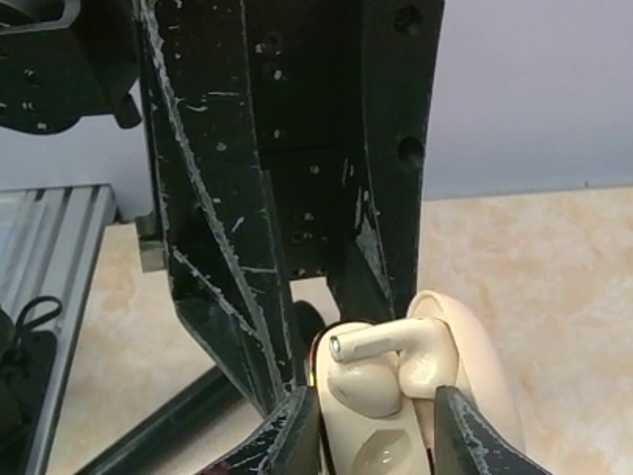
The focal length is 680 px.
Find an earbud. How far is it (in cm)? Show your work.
Position in the image: (417, 336)
Edge pixels: (332, 358), (458, 358)
Apparent span = 458 − 332 = 126 px
Actual span ≈ 2.8 cm
Distance = focal length × actual span / apparent span = 680 × 2.8 / 126 = 15.1 cm
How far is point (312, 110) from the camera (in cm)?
18.8
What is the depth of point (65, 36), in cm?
23.2
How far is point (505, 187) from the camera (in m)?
0.817
